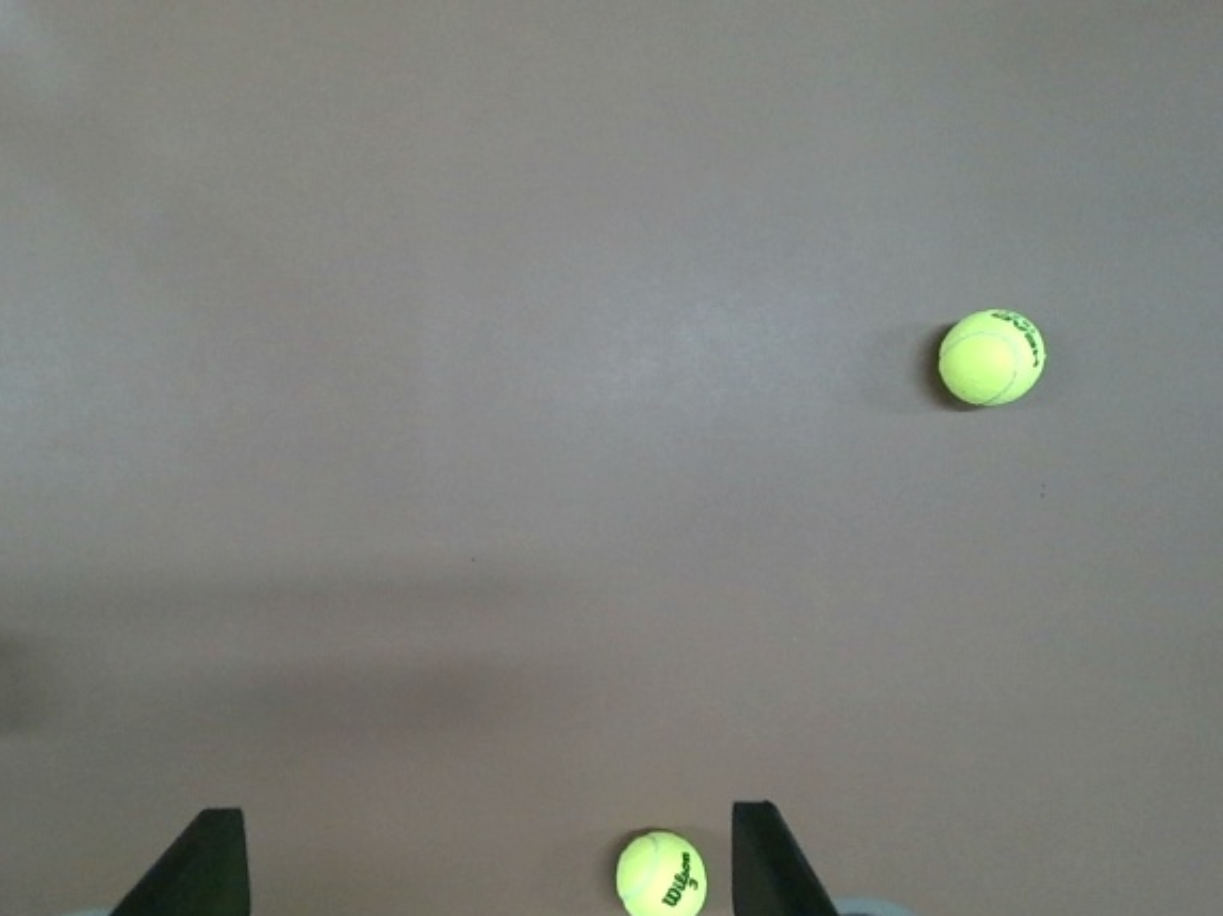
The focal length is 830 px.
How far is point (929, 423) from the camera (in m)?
0.62
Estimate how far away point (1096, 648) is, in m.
0.63
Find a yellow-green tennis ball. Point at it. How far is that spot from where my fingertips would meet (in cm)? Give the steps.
Where the fingertips would meet: pixel (490, 816), depth: about 16.4 cm
Yellow-green tennis ball: pixel (993, 353), depth: about 55.8 cm
Forward = object depth - fingertip depth = 55.8 - 16.4 = 39.4 cm
Right of the fingertips: about 31.6 cm
Down from the fingertips: about -17.0 cm
Straight-line distance = sqrt(forward^2 + right^2 + down^2) = sqrt(39.4^2 + 31.6^2 + (-17.0)^2) = 53.3 cm
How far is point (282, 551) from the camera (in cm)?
64.6
